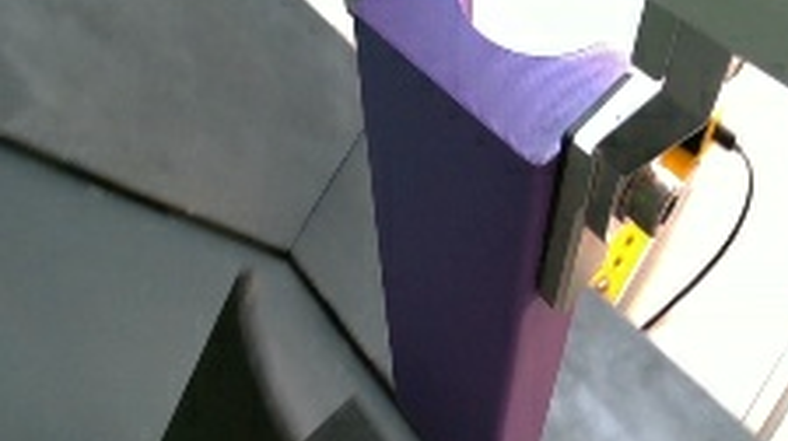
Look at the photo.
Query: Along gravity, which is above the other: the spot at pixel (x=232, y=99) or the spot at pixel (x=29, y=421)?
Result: the spot at pixel (x=232, y=99)
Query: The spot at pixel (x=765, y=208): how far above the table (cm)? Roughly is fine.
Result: 29 cm
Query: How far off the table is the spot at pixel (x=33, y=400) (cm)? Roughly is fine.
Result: 0 cm
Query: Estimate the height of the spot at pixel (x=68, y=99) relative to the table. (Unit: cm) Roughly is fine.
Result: 3 cm
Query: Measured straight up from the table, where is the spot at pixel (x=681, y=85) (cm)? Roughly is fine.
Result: 17 cm
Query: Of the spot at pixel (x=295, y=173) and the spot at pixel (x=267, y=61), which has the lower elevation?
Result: the spot at pixel (x=295, y=173)
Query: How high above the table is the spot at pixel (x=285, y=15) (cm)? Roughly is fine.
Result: 14 cm
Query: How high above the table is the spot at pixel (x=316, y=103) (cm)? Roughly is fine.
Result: 10 cm
